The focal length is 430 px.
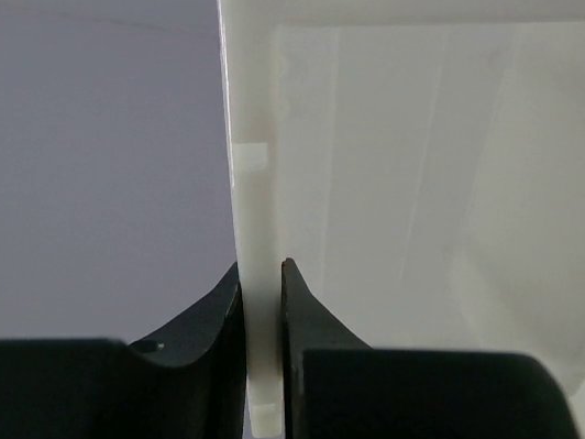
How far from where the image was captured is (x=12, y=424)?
0.031 meters

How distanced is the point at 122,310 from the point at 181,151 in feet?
0.797

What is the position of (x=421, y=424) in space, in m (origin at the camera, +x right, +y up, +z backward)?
(0.009, -0.015, -0.031)

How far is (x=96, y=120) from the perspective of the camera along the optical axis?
618mm

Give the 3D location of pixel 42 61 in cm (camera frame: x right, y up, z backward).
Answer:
(-36.2, 22.9, -60.5)

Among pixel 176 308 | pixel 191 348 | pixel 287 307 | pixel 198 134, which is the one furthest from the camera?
pixel 198 134

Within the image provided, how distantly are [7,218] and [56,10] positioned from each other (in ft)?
1.041

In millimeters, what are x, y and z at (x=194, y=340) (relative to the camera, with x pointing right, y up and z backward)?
(-18, -22, -77)

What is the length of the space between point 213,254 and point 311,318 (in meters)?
0.543

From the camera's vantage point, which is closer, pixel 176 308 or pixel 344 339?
pixel 344 339

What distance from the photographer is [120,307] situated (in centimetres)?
58.5

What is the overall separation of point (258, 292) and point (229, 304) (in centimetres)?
1.3

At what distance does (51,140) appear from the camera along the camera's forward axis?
593 millimetres

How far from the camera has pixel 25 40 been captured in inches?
23.66

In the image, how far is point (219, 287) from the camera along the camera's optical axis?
11.0 cm

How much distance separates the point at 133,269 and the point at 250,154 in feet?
1.816

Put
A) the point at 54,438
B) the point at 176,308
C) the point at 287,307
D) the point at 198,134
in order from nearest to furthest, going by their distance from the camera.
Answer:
the point at 54,438 → the point at 287,307 → the point at 176,308 → the point at 198,134

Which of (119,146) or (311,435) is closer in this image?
(311,435)

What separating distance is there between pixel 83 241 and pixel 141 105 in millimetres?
220

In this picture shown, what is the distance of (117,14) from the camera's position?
628mm

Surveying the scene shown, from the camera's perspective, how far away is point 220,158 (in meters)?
0.643

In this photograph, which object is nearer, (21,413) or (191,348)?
(21,413)

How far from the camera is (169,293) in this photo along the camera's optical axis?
606 mm
